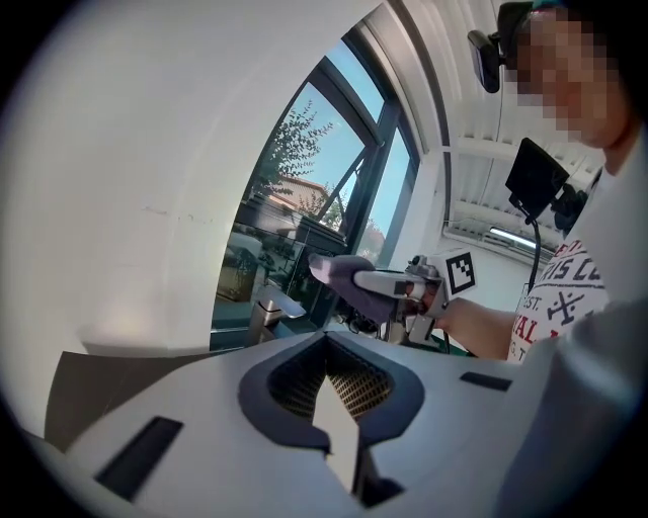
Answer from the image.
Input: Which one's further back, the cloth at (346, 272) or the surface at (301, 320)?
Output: The surface at (301, 320) lies farther out.
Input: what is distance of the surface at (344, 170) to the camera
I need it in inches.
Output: It's about 35.7 in away.
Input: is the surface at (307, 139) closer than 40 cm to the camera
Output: no
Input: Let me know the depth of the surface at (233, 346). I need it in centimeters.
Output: I'd estimate 63.9 cm.
